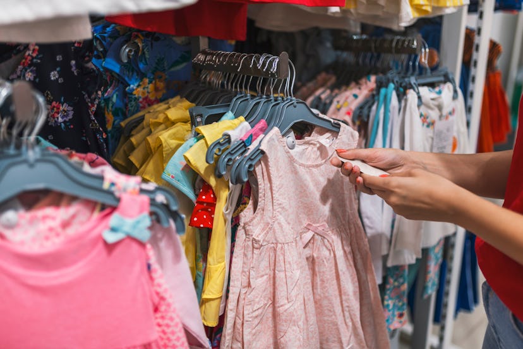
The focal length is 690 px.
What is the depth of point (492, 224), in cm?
107.2
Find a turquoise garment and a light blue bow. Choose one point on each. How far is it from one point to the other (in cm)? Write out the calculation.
Turquoise garment: at (182, 169), depth ≈ 121.4 cm
Light blue bow: at (127, 228), depth ≈ 95.3 cm
Offset across the image ≈ 9.6 cm
Depth offset = 121.4 − 95.3 = 26.1 cm
Straight-line distance = √(offset across the image² + depth offset²) = √(9.6² + 26.1²) = 27.8 cm
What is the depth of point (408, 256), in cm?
156.8
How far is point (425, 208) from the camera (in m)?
1.144
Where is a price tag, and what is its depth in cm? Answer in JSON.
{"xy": [443, 136], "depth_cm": 160.5}
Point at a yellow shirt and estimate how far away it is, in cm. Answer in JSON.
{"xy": [219, 219], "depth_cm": 120.9}
